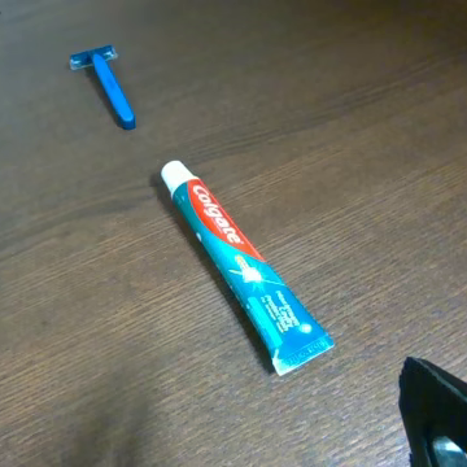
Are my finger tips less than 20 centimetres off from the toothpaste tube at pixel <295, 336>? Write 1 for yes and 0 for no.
1
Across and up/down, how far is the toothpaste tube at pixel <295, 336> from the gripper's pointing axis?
6.0 centimetres right / 6.3 centimetres down
